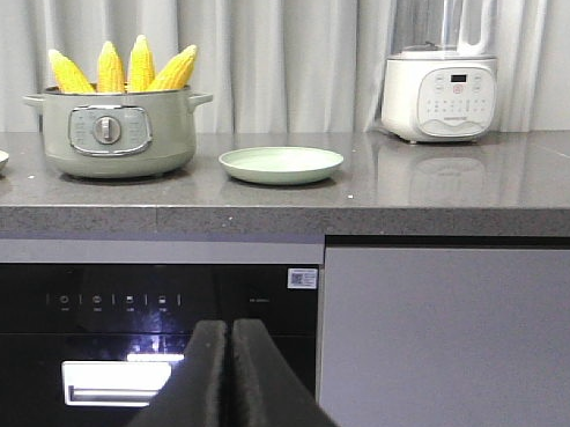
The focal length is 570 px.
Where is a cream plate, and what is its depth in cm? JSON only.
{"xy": [294, 159], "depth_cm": 97.7}
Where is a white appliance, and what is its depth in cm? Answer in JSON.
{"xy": [441, 66], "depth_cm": 110.1}
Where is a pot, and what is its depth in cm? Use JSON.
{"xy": [106, 135], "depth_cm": 83.1}
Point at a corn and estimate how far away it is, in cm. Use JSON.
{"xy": [176, 74], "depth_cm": 94.4}
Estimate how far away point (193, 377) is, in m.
0.092
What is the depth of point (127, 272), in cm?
81.3
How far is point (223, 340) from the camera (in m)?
0.106
